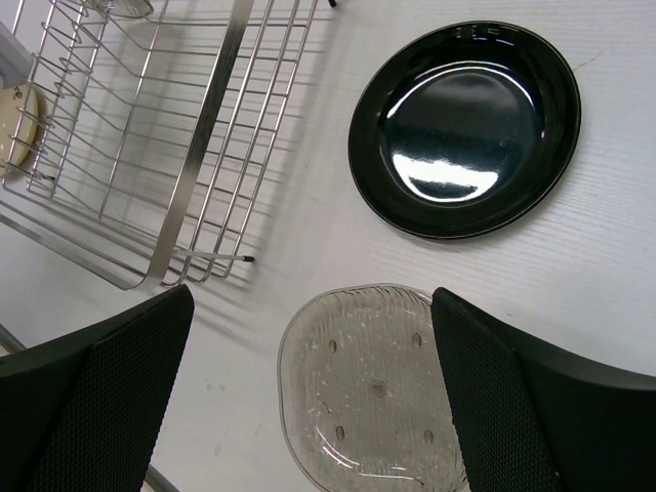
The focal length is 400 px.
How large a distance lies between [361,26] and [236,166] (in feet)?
0.537

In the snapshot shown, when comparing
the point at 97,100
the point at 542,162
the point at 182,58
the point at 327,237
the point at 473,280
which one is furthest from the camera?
the point at 97,100

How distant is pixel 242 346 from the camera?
0.350 metres

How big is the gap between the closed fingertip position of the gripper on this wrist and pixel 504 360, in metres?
0.076

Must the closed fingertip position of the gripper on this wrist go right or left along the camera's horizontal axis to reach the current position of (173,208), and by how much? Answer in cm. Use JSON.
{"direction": "left", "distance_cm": 9.0}

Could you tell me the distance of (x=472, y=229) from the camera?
0.835 feet

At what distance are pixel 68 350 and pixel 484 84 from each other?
27.8 centimetres

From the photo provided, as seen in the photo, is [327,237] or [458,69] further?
[327,237]

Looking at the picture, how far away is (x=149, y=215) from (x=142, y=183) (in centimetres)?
4.0

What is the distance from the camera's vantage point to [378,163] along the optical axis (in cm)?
29.2

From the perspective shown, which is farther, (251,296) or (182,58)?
(182,58)

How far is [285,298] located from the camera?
1.102 feet

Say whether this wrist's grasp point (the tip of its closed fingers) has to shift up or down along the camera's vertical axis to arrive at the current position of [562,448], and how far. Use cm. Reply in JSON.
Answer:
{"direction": "down", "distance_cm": 1.7}

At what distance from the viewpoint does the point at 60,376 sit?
76 mm

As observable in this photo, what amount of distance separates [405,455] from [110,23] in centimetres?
60.1

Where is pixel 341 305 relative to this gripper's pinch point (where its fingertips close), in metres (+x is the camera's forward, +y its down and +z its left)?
(0.151, 0.024, -0.016)

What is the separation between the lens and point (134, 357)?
105 mm

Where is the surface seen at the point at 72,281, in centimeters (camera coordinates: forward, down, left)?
(48.4, 3.5, 31.1)

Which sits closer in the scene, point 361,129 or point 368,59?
point 361,129

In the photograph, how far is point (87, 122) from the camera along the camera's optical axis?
1.674 ft

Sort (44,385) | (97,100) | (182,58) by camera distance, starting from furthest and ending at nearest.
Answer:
1. (97,100)
2. (182,58)
3. (44,385)

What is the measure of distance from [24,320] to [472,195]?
1.887 feet

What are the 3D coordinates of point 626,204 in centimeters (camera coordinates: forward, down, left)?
(23.2, -2.8, -17.4)

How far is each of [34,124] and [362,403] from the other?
60.3 centimetres

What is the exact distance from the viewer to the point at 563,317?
24.0cm

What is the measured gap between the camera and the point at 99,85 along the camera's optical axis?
48.0 cm

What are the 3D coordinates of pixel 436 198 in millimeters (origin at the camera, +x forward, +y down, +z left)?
(273, -37, -73)
